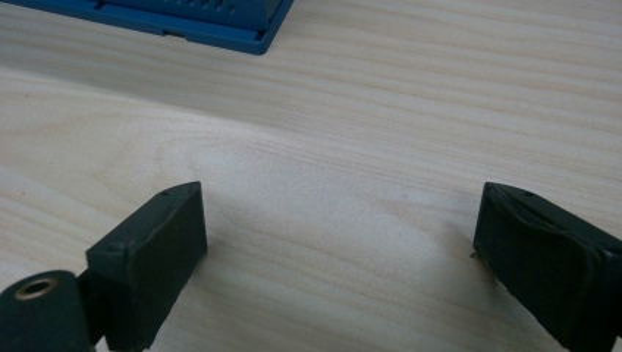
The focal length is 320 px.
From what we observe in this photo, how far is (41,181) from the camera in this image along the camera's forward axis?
0.373 feet

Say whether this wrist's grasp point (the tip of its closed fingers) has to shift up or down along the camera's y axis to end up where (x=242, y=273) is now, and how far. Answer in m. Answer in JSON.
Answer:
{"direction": "down", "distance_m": 0.024}

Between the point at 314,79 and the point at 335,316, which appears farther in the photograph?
the point at 314,79

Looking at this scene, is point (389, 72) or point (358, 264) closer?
point (358, 264)

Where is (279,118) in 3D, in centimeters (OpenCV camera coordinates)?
(-1.2, -2.3, 12.7)

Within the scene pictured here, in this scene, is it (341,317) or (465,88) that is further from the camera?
(465,88)

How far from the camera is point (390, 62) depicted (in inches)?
5.56

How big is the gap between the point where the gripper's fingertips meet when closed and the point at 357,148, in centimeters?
2.0

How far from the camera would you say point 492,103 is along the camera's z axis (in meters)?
0.130

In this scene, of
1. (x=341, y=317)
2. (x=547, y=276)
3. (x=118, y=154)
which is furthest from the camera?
(x=118, y=154)

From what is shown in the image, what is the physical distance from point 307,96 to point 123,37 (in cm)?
9.4

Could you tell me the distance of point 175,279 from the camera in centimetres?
7.2

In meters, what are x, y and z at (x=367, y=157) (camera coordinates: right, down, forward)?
(0.021, -0.007, 0.118)

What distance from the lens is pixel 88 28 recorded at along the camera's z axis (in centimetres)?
15.2

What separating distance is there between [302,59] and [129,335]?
121 mm

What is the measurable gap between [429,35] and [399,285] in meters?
0.116

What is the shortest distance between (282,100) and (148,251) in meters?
0.085

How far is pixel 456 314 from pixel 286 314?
5.0 centimetres

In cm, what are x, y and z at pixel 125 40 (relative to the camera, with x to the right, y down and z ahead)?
(-8.7, -6.4, 14.9)

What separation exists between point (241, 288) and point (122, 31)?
136 millimetres

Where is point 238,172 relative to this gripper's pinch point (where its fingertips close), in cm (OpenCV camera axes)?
(-3.5, -0.8, 0.3)

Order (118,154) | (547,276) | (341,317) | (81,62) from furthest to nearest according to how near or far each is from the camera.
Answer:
(81,62)
(118,154)
(341,317)
(547,276)

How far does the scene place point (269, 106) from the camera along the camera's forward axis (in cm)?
13.0

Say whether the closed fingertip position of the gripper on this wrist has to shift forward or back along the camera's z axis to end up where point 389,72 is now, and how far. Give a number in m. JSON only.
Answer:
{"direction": "forward", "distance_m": 0.026}

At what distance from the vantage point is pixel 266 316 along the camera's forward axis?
0.306 ft

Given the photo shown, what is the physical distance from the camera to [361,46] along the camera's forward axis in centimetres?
14.6

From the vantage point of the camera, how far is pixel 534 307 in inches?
2.72
